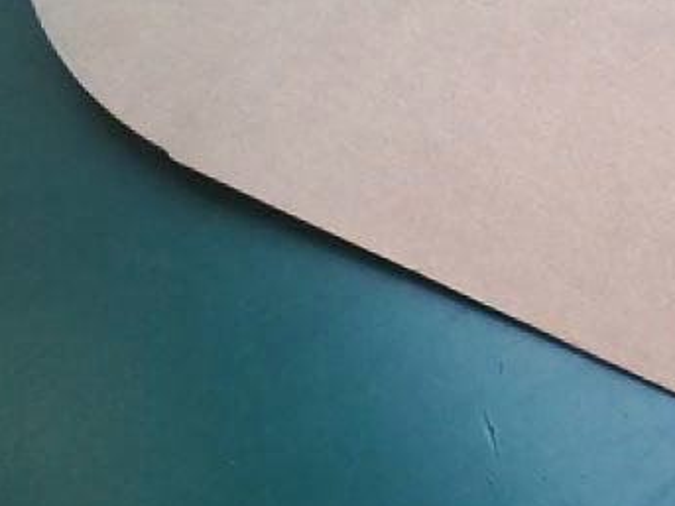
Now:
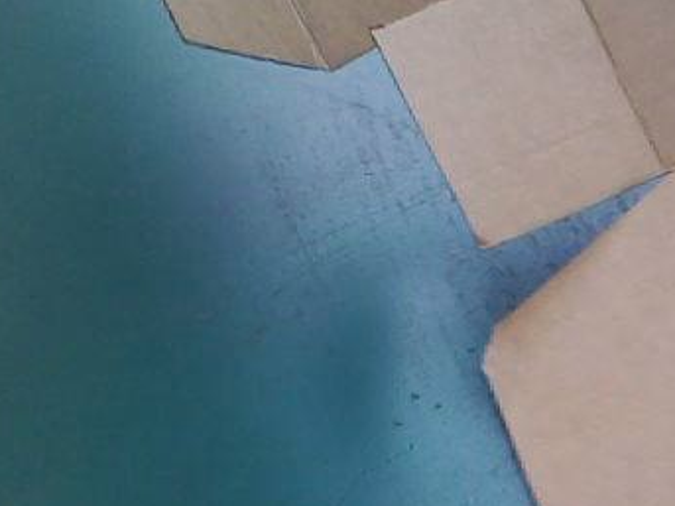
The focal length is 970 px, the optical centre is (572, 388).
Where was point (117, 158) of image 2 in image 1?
out of view
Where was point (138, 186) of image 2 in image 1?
out of view
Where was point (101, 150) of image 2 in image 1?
out of view
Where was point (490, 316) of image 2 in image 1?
out of view
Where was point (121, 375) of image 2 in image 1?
out of view
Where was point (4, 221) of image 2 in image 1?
out of view
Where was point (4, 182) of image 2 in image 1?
out of view
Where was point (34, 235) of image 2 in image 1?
out of view
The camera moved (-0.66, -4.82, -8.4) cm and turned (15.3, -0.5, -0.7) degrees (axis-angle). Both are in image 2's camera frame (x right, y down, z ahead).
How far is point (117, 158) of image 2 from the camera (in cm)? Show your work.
Same point in image 1: out of view, so can't triangulate
Depth by eye ≈ 49.0 cm
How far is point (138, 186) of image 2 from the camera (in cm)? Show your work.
Same point in image 1: out of view, so can't triangulate
Depth by eye ≈ 47.7 cm
